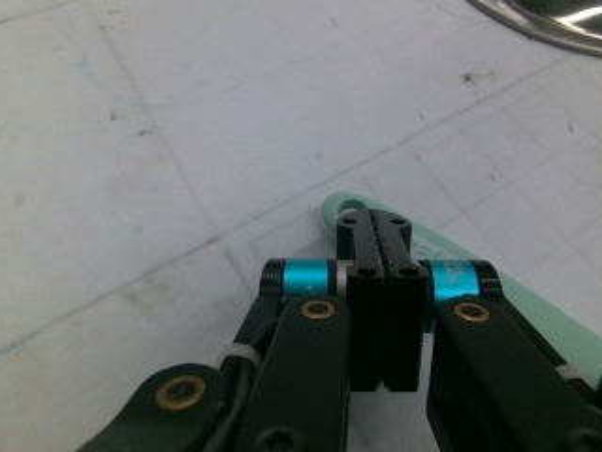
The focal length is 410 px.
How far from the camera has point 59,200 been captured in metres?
0.126

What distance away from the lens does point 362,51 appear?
154mm

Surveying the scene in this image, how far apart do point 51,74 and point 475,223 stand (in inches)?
6.03

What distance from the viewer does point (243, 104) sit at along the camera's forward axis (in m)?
0.142

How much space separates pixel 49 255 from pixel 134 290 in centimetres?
2.7

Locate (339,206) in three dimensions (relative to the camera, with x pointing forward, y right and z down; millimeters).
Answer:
(122, 12, -6)

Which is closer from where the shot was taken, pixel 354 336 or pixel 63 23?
pixel 354 336

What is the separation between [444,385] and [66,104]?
0.478ft

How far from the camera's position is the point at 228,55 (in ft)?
0.506

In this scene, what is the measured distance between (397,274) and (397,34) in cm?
12.1

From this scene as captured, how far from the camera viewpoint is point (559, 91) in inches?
5.60

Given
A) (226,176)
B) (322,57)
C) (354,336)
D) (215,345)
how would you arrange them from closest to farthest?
1. (354,336)
2. (215,345)
3. (226,176)
4. (322,57)

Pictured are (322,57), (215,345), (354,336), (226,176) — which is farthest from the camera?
(322,57)

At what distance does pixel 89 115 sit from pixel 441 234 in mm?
121

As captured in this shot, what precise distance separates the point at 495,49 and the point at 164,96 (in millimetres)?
125

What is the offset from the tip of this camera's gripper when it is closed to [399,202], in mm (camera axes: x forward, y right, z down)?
(10, 12, -15)

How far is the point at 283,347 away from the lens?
0.200 ft

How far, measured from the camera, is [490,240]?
0.115 metres

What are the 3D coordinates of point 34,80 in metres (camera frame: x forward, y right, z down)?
(0.150, -0.093, -0.051)

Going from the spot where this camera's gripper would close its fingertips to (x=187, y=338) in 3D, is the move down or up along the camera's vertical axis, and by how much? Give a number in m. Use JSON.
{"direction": "down", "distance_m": 0.021}

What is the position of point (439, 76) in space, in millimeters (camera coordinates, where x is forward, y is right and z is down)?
(147, 51, -55)

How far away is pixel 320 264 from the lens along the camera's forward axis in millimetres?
85

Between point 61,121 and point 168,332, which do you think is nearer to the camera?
point 168,332

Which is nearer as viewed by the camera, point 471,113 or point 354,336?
point 354,336

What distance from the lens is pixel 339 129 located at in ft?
0.447

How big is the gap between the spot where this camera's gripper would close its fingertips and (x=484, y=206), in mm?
41

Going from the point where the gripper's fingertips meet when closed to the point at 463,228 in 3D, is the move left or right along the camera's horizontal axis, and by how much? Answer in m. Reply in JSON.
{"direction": "right", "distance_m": 0.030}
